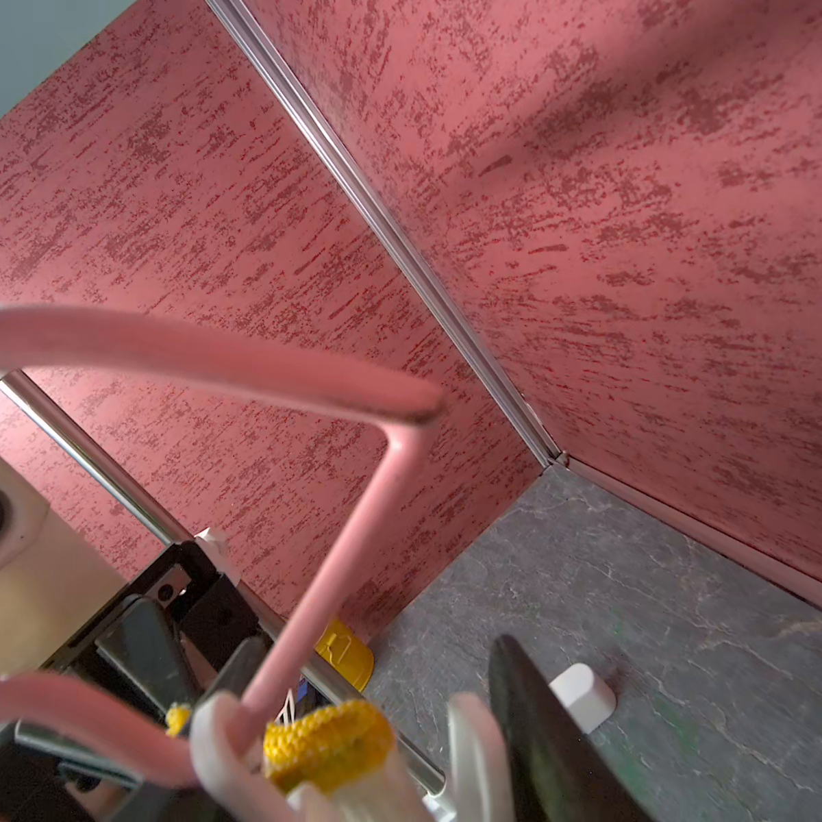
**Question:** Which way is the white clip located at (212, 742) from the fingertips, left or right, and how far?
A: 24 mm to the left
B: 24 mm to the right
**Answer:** A: 24 mm to the left

